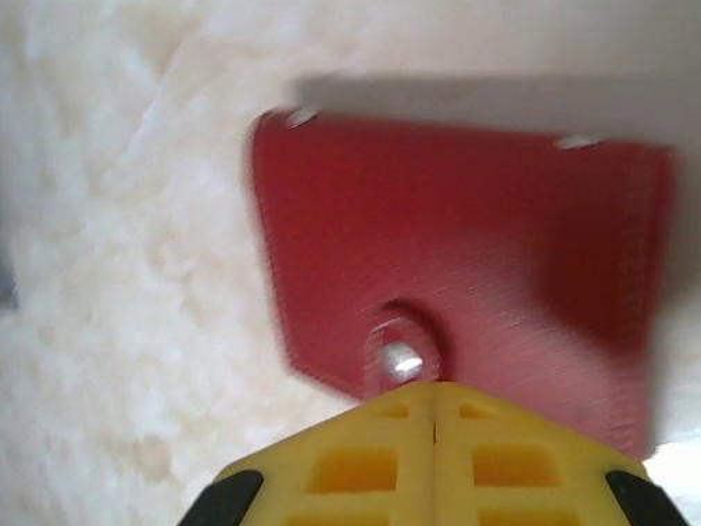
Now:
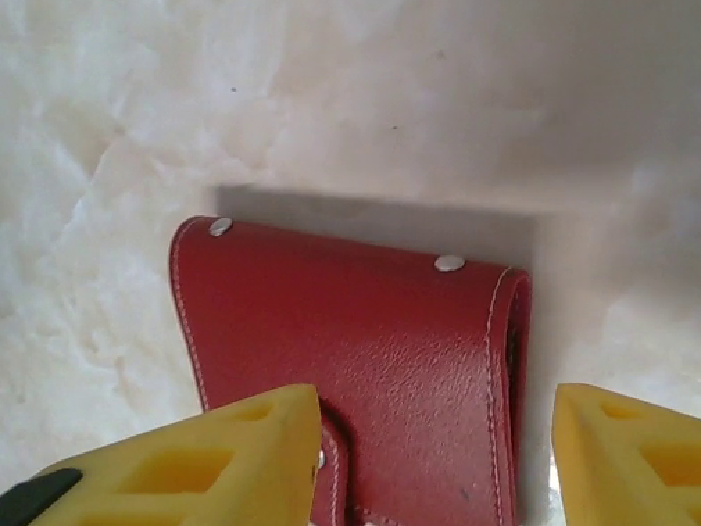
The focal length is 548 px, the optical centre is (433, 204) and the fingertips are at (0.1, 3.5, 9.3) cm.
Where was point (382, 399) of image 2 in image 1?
[490, 299]
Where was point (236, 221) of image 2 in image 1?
[317, 112]
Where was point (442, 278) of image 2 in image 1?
[568, 160]
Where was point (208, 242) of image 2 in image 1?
[285, 136]
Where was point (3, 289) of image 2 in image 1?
[70, 206]
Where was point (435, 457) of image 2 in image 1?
[548, 364]
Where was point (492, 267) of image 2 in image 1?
[629, 145]
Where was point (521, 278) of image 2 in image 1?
[667, 156]
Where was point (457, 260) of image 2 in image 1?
[586, 140]
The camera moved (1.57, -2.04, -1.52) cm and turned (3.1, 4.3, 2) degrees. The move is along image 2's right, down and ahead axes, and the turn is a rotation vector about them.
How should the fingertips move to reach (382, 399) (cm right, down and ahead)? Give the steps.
In image 1: (490, 299)
Lens distortion: small
Without the rotation = (490, 299) rotated by (-3.1, -4.3, -2) degrees = (453, 328)
Shift in x = 453 - 382 = 71 px
Pixels from centre = 453 - 433 = 20 px
Depth = (focal length · move right - pixels from centre · move ahead) / shift = (548 · 1.57 - 20 · (-1.52)) / 71 = (860.36 - (-30.4)) / 71 = 890.76 / 71 = 12.5 cm
Right of the camera = (x - centre x) · depth / focal length = (382 - 433) · 12.5 / 548 = -1.2 cm
Down from the camera = (y - centre y) · depth / focal length = (399 - 204) · 12.5 / 548 = 4.4 cm
Offset = (right, down, depth) - fingertips = (-1.2, 4.4, 12.5) - (0.1, 3.5, 9.3) = (-1.3, 0.9, 3.2) cm
Would closing now pinch that exact spot? no
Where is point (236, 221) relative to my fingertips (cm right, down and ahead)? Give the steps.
In image 1: (317, 112)
Lens distortion: small
Without the rotation = (317, 112) rotated by (-3.1, -4.3, -2) degrees = (272, 146)
Shift in y = 146 - 221 = -75 px
Pixels from centre = 146 - 204 = -58 px
Depth = (focal length · move down - pixels from centre · move ahead) / shift = (548 · (-2.04) - (-58) · (-1.52)) / (-75) = (-1117.92 - 88.16) / (-75) = -1206.08 / (-75) = 16.1 cm
Right of the camera = (x - centre x) · depth / focal length = (236 - 433) · 16.1 / 548 = -5.8 cm
Down from the camera = (y - centre y) · depth / focal length = (221 - 204) · 16.1 / 548 = 0.5 cm
Offset = (right, down, depth) - fingertips = (-5.8, 0.5, 16.1) - (0.1, 3.5, 9.3) = (-5.9, -3.0, 6.8) cm
Would closing now pinch that exact spot? no
